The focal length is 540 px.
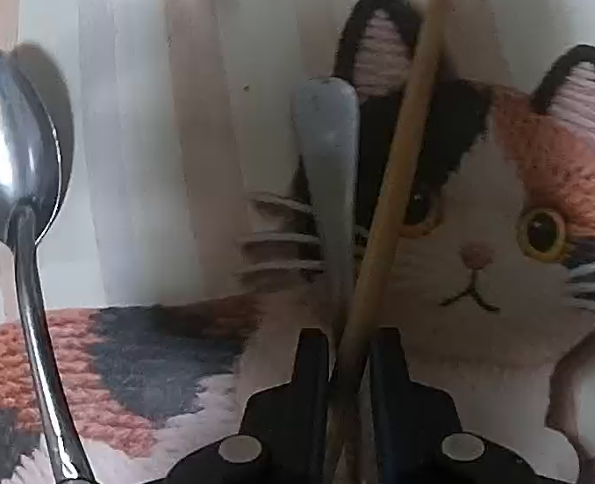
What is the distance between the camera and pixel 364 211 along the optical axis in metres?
0.14

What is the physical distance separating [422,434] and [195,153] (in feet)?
0.32

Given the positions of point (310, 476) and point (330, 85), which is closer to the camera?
point (310, 476)

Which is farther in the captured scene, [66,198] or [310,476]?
[66,198]

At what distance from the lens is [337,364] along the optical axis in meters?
0.13

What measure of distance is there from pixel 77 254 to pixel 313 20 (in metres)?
0.10

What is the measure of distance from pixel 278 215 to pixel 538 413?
0.308 ft

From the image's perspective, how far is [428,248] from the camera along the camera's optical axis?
14.3 cm

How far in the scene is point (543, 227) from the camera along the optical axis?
143 mm

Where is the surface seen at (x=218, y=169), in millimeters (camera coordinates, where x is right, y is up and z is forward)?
(-22, 19, 146)

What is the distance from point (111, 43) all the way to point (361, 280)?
101 millimetres

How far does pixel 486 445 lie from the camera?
0.08 metres

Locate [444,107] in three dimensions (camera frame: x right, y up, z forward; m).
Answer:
(0.041, 0.038, 0.145)

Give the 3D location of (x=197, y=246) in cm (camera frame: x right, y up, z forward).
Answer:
(-2.7, -0.1, 14.5)

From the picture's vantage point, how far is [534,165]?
0.14 meters

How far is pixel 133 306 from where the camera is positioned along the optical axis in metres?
0.14

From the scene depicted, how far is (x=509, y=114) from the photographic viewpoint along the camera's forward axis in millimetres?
145

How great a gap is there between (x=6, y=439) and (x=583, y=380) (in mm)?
176

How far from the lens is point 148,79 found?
0.485 feet

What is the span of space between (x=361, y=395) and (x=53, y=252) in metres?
0.09
